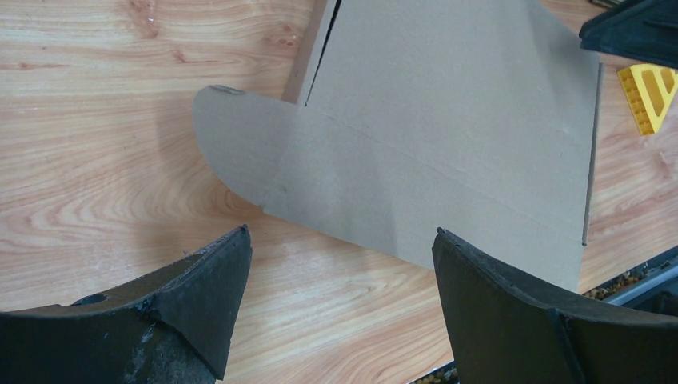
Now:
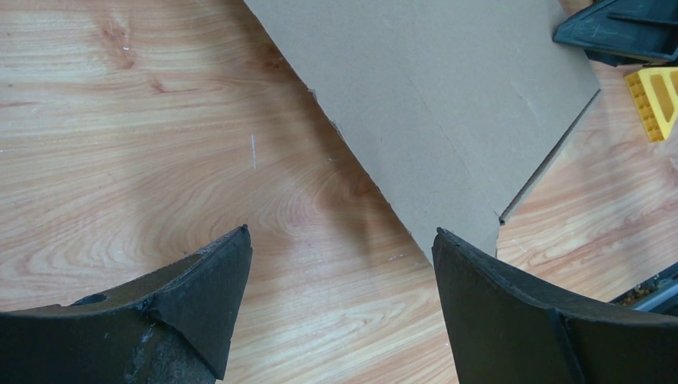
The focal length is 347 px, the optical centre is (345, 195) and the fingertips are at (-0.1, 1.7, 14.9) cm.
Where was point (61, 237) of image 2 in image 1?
[88, 192]
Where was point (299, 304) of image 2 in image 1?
[307, 268]
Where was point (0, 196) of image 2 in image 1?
[33, 150]
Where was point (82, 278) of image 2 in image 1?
[107, 231]
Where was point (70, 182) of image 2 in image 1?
[97, 141]
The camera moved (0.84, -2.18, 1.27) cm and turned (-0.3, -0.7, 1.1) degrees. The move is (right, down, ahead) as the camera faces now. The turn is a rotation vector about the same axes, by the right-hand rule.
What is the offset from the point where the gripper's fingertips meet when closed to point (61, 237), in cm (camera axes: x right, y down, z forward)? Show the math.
Same point in image 1: (88, 192)
Lens distortion: small
Corrected for the turn = (88, 192) rotated by (0.3, 0.7, -1.1) degrees = (94, 195)
Disparity in y = 195 − 237 = -42 px
Pixels from centre = 195 − 195 = 0 px
Depth = (focal length × move down − pixels from centre × move ahead) / disparity = (347 × (-2.18) − 0 × 1.27) / (-42) = (-756.46 − 0) / (-42) = -756.46 / (-42) = 18.0 cm
Right of the camera ≈ -15.0 cm
Down from the camera ≈ 2.2 cm
From the fingertips = (right, down, depth) − fingertips = (-15.0, 2.2, 18.0) − (-0.1, 1.7, 14.9) = (-14.9, 0.5, 3.1) cm
Would closing now pinch that exact spot? no
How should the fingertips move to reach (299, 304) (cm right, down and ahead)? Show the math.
Same point in image 1: (307, 268)
Lens distortion: small
Corrected for the turn = (307, 268) rotated by (0.3, 0.7, -1.1) degrees = (313, 267)
Disparity in y = 267 − 304 = -37 px
Pixels from centre = 267 − 195 = 72 px
Depth = (focal length × move down − pixels from centre × move ahead) / disparity = (347 × (-2.18) − 72 × 1.27) / (-37) = (-756.46 − 91.44) / (-37) = -847.9 / (-37) = 22.9 cm
Right of the camera = (x − centre x) × depth / focal length = (299 − 345) × 22.9 / 347 = -3.0 cm
Down from the camera = (y − centre y) × depth / focal length = (304 − 195) × 22.9 / 347 = 7.2 cm
From the fingertips = (right, down, depth) − fingertips = (-3.0, 7.2, 22.9) − (-0.1, 1.7, 14.9) = (-2.9, 5.5, 8.0) cm
Would closing now pinch that exact spot? no
